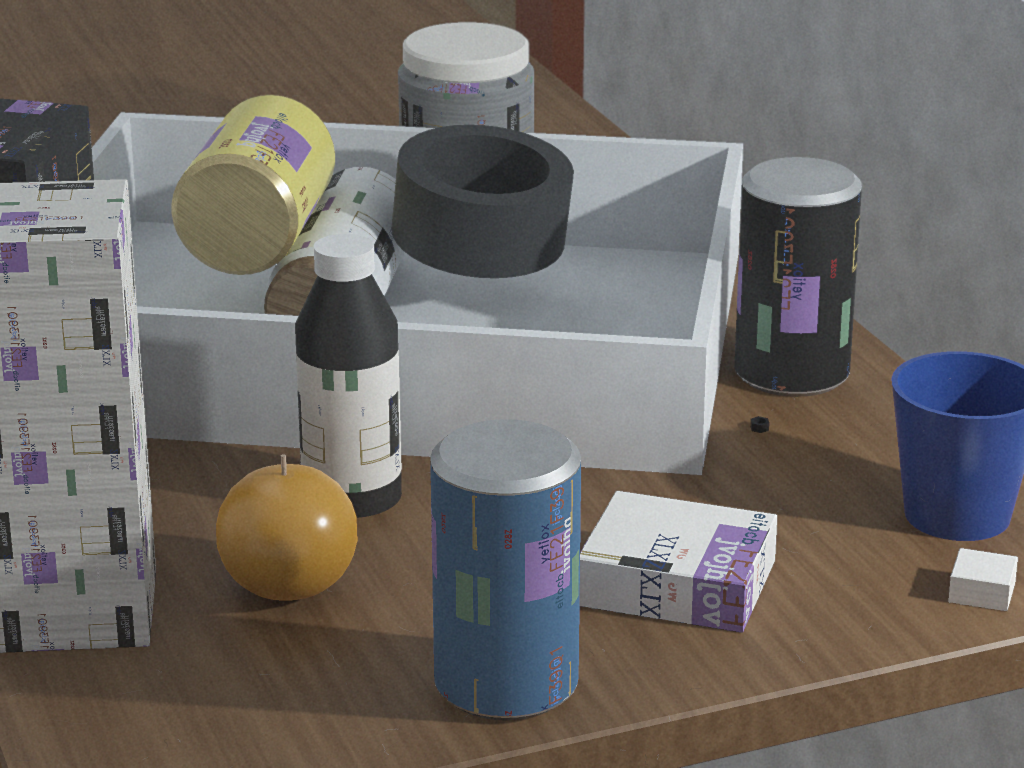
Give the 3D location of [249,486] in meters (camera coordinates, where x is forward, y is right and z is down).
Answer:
(1.204, -0.125, 0.049)

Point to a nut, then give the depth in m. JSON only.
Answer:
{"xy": [759, 424], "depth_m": 1.382}

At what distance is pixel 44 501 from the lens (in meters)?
1.149

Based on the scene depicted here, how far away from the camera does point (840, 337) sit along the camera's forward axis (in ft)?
4.638

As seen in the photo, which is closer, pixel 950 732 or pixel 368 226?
pixel 368 226

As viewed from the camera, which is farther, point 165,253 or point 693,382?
point 165,253

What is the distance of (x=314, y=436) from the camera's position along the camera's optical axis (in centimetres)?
128.4

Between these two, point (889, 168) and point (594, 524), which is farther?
point (889, 168)

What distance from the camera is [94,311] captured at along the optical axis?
110.9cm

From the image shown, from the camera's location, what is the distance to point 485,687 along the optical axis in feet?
3.677

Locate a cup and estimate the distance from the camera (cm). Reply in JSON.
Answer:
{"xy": [960, 452], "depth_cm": 124.6}

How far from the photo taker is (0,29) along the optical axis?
2.017 meters

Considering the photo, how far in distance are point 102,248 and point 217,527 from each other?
17.6cm

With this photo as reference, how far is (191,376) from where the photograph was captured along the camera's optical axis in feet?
4.457

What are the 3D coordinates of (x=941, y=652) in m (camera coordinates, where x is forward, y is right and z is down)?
(1.182, 0.201, 0.126)

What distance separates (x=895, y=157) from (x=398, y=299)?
54.3cm

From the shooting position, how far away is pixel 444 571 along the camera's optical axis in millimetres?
1109

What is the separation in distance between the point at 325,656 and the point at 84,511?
0.131 metres

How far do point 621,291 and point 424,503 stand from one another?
28.6 cm
